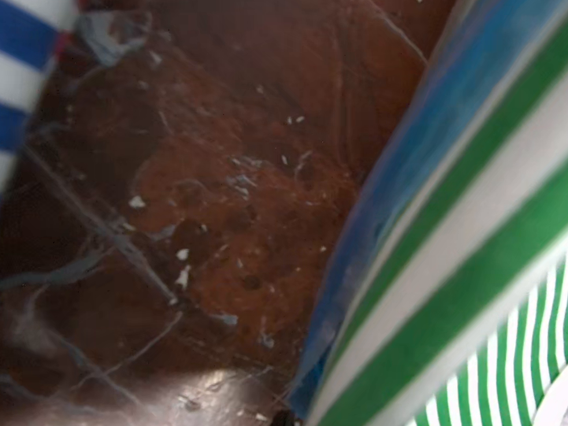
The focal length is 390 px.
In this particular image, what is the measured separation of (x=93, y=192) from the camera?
0.090 meters

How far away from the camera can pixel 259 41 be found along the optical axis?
0.304 feet

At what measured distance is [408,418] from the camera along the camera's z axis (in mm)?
67

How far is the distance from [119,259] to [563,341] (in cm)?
16.4

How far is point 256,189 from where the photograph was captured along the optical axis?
3.98 inches

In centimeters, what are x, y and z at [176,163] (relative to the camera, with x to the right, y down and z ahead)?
(-2.4, -1.1, 9.4)

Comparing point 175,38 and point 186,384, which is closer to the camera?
point 175,38

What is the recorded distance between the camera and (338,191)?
0.354 ft

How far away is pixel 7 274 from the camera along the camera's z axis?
0.293 feet

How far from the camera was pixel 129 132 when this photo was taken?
90mm

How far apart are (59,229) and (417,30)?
0.099 metres

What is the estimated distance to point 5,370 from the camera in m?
0.094

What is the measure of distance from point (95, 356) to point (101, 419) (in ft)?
0.055

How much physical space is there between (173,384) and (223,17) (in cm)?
8.6

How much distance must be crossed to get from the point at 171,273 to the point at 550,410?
0.526 ft

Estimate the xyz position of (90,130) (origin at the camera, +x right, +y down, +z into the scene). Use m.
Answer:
(-0.040, -0.016, 0.088)

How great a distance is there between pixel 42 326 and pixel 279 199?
59 millimetres

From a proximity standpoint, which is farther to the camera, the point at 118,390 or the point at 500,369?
the point at 500,369

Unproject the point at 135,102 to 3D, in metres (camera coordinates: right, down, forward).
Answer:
(-0.031, -0.022, 0.089)

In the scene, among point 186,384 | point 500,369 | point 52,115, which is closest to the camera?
point 52,115

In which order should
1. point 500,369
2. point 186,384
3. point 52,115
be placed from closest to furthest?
point 52,115, point 186,384, point 500,369

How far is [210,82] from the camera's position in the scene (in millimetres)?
92

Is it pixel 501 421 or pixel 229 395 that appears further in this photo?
pixel 501 421
